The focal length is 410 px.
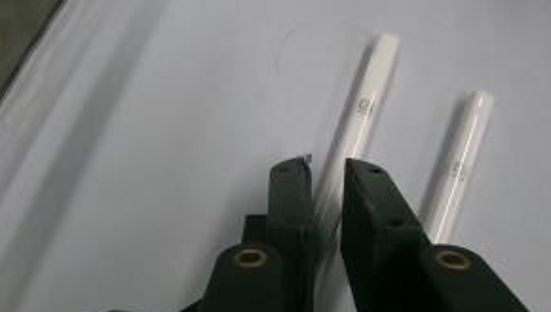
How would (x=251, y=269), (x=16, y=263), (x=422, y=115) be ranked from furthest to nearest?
1. (x=422, y=115)
2. (x=16, y=263)
3. (x=251, y=269)

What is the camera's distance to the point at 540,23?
0.502 ft

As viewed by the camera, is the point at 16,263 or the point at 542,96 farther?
the point at 542,96

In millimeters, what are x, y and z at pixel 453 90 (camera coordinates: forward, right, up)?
(137, 60, 22)

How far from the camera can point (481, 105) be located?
134 mm

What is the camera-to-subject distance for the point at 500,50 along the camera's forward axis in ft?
0.478

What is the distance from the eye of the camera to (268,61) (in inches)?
5.39

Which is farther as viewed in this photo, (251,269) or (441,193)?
(441,193)

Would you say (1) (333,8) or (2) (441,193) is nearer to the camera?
(2) (441,193)

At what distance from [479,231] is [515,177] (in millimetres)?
23

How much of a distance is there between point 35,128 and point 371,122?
0.100 meters

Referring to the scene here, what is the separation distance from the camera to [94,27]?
0.453ft

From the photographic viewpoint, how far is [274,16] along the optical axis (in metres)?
0.145

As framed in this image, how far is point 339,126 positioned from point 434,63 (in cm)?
4.4

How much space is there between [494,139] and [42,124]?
0.453ft

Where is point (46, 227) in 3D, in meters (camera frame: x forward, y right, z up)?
(0.109, -0.060, -0.019)

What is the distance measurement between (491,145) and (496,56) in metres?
0.037

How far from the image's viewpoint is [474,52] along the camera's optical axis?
14.5 centimetres

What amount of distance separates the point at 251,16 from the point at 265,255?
102 mm

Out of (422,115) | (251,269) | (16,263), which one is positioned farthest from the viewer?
(422,115)

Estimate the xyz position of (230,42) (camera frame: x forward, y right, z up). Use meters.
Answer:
(0.139, -0.015, 0.038)

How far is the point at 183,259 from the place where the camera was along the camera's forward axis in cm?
10.7

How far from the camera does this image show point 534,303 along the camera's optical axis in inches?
4.24
